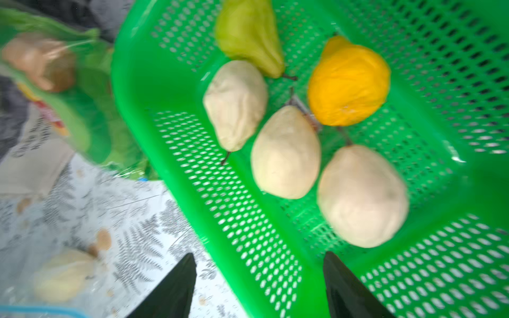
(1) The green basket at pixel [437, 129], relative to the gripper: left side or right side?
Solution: Right, that's it.
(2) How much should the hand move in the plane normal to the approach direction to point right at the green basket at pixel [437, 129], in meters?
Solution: Shift 0.182 m to the right and 0.033 m up.
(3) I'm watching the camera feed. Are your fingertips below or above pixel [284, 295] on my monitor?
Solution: In the frame, the fingertips are above pixel [284, 295].
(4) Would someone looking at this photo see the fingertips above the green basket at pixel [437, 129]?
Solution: No.
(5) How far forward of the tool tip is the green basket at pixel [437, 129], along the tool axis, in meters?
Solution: 0.114 m.
